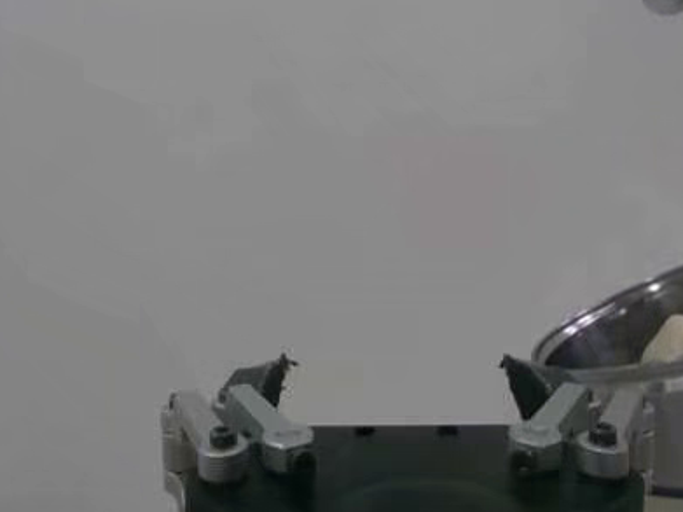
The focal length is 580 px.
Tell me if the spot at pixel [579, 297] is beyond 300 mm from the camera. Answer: yes
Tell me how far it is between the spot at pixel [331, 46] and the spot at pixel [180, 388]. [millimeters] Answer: about 444 mm
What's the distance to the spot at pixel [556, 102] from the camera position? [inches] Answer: about 28.4 in
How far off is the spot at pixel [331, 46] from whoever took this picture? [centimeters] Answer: about 69.9 cm
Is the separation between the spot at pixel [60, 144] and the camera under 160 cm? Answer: yes
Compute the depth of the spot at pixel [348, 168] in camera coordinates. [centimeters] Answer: about 69.9 cm
